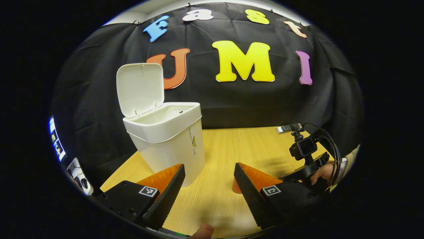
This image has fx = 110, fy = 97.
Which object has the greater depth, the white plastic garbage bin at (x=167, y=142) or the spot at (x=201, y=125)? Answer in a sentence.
Given the white plastic garbage bin at (x=167, y=142) and the spot at (x=201, y=125), the farther one from the lens is the spot at (x=201, y=125).
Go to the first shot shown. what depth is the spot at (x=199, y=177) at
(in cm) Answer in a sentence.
The distance between the lens and the spot at (x=199, y=177) is 34.8 cm.
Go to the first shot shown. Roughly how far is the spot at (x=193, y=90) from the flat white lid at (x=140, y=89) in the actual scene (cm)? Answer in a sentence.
The segment joining the spot at (x=193, y=90) and the flat white lid at (x=140, y=89) has a length of 32.5 cm.
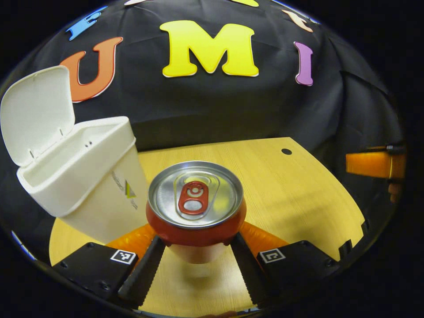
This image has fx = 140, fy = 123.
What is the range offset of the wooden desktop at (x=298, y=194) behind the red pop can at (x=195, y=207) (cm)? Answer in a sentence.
Behind the red pop can at (x=195, y=207), at a greater camera distance, sits the wooden desktop at (x=298, y=194), by 31.5 cm.
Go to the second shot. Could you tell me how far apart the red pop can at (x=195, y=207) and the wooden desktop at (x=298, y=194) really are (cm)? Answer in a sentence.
The distance separating the red pop can at (x=195, y=207) and the wooden desktop at (x=298, y=194) is roughly 45.0 cm.
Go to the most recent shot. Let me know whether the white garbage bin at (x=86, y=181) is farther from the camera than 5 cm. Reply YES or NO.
YES.
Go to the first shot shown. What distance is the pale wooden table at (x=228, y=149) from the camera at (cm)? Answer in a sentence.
The pale wooden table at (x=228, y=149) appears at a camera distance of 49.7 cm.
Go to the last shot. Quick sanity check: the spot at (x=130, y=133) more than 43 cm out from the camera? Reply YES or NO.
NO.
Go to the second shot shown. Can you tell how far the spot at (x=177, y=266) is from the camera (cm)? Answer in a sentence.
From the lens, the spot at (x=177, y=266) is about 21.4 cm away.
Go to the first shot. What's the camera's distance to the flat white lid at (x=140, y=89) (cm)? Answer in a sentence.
The camera sees the flat white lid at (x=140, y=89) at a depth of 27.1 cm.
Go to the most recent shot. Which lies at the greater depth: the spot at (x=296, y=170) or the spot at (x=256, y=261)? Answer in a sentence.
When the spot at (x=296, y=170) and the spot at (x=256, y=261) are compared by camera distance, the farther is the spot at (x=296, y=170).
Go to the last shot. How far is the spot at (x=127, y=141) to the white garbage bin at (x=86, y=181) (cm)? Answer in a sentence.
Between the spot at (x=127, y=141) and the white garbage bin at (x=86, y=181), the distance is 10.0 cm.
